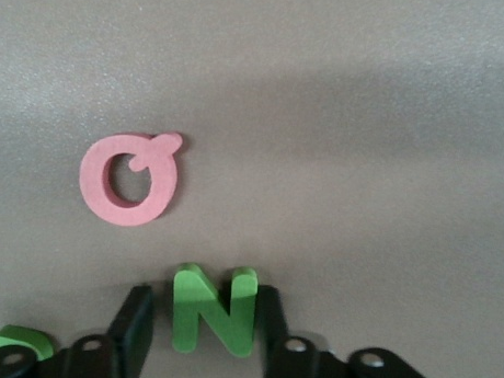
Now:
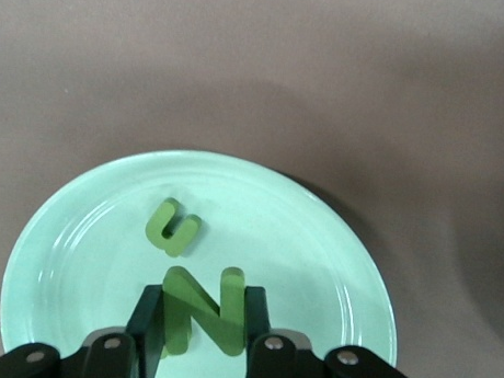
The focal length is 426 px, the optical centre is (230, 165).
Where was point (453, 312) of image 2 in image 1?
out of view
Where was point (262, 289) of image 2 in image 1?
on the gripper
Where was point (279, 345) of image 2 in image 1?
on the gripper
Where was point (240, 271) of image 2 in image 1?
moved
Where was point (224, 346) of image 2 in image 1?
moved
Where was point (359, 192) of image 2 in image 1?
out of view
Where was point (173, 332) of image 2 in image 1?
moved
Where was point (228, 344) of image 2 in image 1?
moved
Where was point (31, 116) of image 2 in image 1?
out of view
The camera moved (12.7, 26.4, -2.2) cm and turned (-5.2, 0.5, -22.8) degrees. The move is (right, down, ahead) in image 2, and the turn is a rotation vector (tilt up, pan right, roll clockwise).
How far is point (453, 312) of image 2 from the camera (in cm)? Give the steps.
Same point in image 1: out of view, so can't triangulate
Estimated depth ≈ 21.5 cm
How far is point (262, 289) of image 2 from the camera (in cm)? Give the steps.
Same point in image 1: it moves with the camera, so can't triangulate
Estimated depth ≈ 15.6 cm
